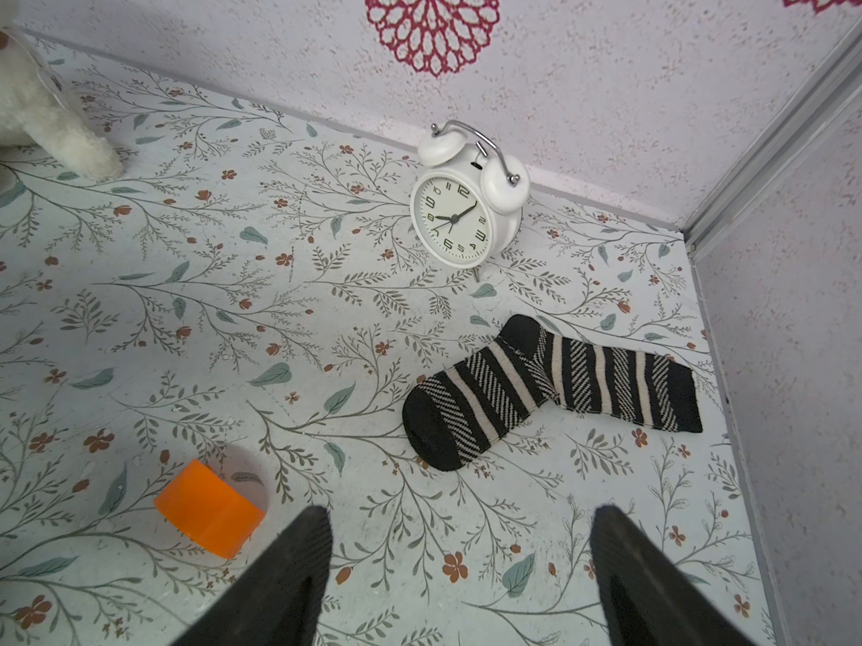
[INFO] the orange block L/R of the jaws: left
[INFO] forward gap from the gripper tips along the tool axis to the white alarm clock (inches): 12.0
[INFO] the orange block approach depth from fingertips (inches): 3.9
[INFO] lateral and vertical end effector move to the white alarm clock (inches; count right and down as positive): 0.3, -1.2
